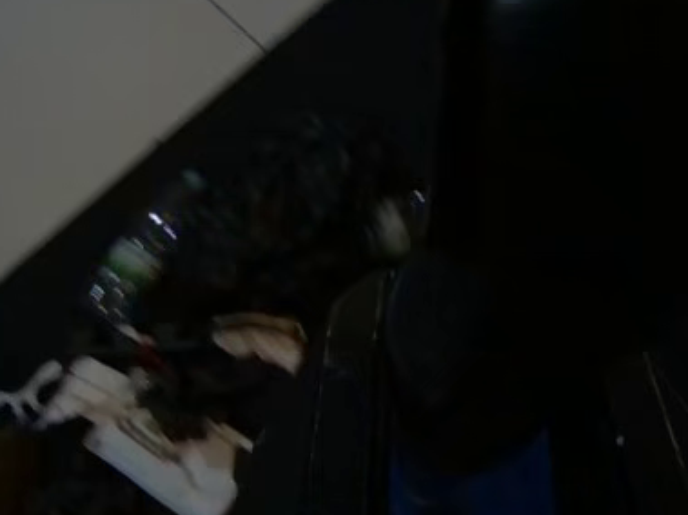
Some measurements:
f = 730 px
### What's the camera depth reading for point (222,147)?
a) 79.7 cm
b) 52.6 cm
a

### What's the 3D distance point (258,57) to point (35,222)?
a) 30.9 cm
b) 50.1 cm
a

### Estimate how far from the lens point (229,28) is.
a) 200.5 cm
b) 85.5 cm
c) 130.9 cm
b

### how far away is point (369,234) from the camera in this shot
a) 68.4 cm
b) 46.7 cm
a

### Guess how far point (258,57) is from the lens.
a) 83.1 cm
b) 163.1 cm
a

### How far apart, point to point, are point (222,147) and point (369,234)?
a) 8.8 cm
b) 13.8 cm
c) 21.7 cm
c

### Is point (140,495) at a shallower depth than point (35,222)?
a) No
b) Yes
b

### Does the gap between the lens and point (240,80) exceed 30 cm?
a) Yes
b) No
a

